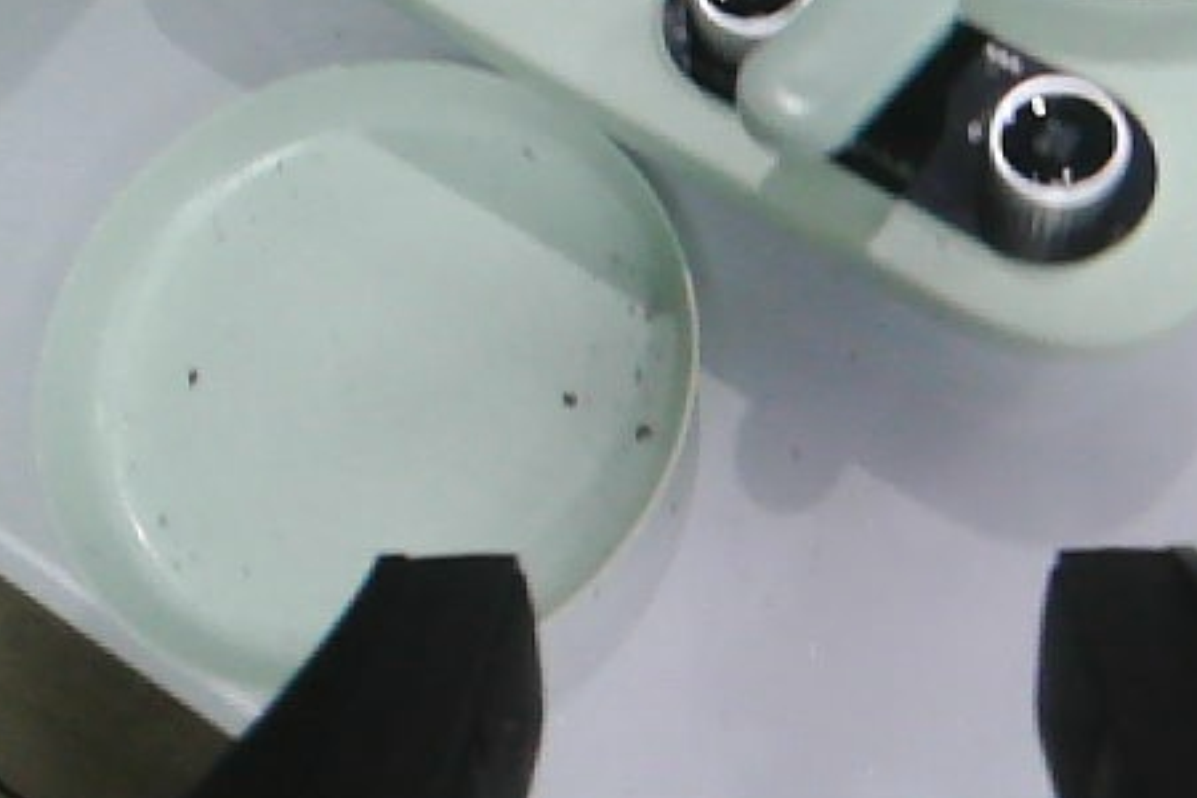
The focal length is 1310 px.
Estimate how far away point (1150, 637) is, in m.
0.099
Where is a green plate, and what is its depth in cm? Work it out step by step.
Pixel: (384, 315)
Edge pixels: (39, 443), (686, 278)
Apparent span = √((686 − 39)² + (443 − 278)²) = 668 px
Real span ≈ 18.6 cm
Depth = focal length × real span / apparent span = 1310 × 18.6 / 668 = 36.5 cm
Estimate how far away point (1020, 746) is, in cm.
34.1
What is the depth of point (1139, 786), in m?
0.087
